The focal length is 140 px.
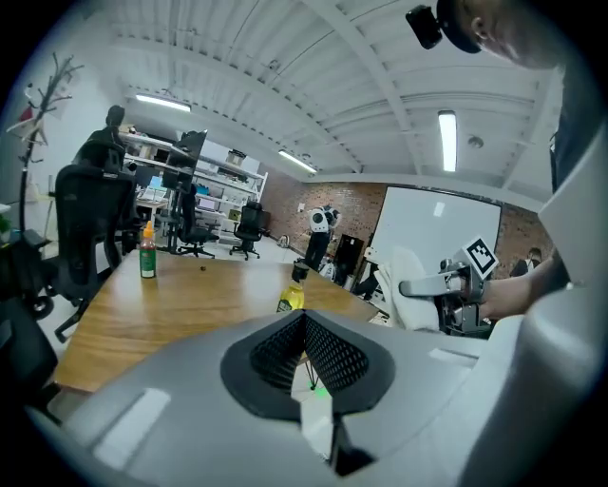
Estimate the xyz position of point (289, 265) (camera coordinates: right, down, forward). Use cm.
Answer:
(-9.7, 16.3, 93.5)

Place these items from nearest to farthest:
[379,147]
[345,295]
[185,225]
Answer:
[345,295] < [185,225] < [379,147]

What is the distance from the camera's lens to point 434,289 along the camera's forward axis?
0.581 feet

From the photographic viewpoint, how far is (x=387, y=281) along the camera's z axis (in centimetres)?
23.8

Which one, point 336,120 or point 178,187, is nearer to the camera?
point 178,187

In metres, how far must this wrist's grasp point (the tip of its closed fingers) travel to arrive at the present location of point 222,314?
0.356

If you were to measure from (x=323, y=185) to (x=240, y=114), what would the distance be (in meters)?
3.043

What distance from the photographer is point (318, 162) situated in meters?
4.112

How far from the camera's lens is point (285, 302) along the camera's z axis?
298mm

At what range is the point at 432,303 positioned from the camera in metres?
0.176

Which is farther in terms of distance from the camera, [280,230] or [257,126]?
[280,230]

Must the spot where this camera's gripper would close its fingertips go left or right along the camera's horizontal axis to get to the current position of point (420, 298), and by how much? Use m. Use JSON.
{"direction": "right", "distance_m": 0.181}

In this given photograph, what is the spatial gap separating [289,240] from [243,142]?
11.101 ft

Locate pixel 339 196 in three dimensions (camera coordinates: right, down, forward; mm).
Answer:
(1024, -1293, 3965)

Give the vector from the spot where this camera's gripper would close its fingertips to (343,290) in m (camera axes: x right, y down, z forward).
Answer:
(0.219, 0.231, 0.677)

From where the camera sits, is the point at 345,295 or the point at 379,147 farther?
the point at 379,147

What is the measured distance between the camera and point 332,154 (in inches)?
134.96

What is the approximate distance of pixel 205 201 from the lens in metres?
2.601

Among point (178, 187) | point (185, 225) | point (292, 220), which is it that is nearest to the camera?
point (178, 187)

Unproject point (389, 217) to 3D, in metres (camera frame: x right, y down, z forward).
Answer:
(0.936, -0.261, 1.417)

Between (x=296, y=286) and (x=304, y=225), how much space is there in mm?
4447

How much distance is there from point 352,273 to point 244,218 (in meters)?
2.784

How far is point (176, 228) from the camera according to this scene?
5.159 ft

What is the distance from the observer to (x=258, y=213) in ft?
10.322

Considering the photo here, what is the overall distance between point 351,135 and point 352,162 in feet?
2.976

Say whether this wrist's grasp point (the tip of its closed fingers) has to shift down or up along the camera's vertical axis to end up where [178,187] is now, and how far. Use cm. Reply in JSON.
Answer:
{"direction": "up", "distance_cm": 72.7}
